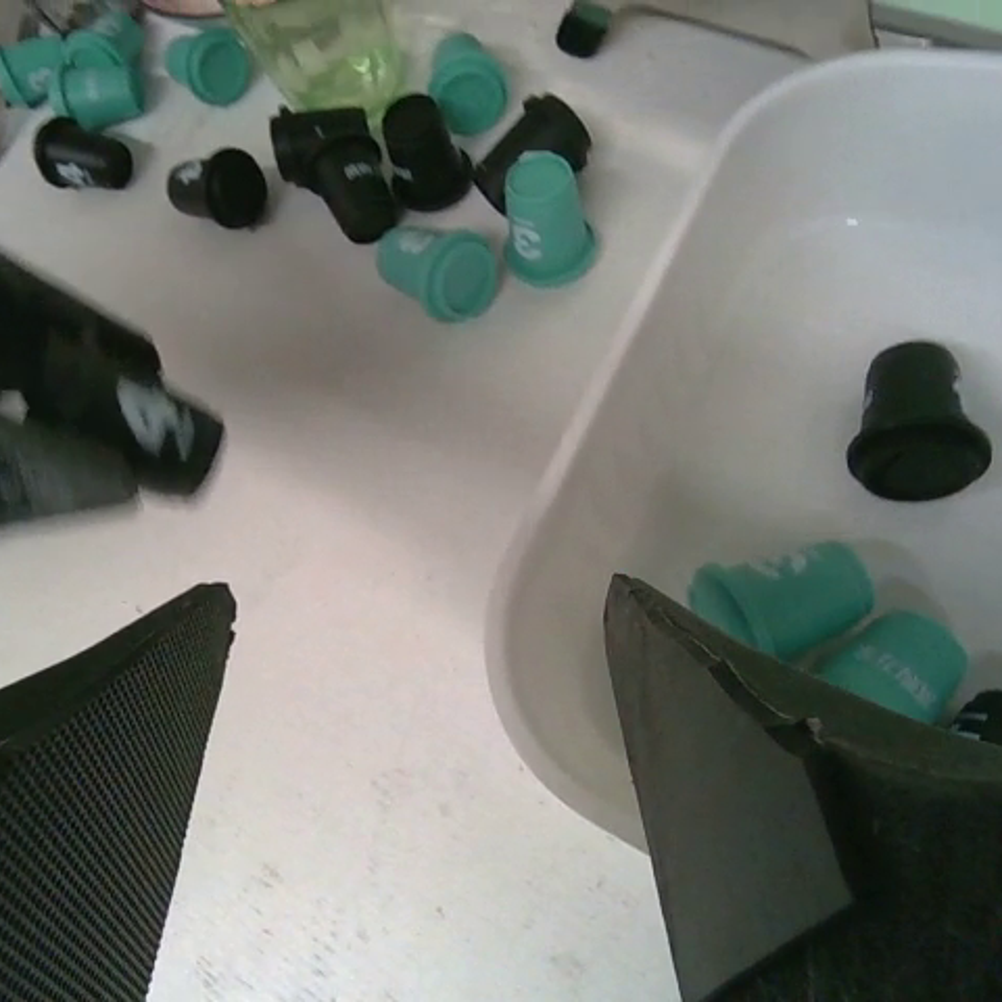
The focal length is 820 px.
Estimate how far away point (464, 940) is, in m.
0.242
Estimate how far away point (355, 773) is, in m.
0.272
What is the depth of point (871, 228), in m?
0.286
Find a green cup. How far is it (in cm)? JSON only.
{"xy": [99, 99], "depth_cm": 43.7}
